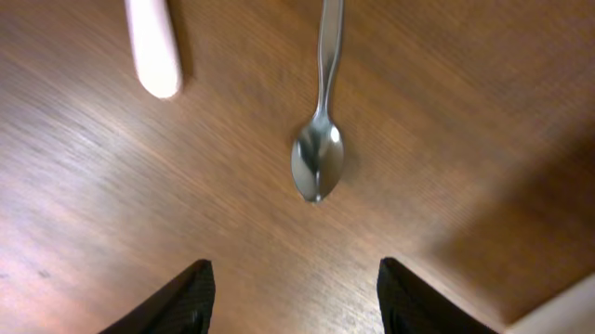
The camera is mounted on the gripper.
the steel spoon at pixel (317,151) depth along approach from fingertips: 0.073 m
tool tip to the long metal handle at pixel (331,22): 0.112 m
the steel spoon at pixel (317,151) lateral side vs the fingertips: right
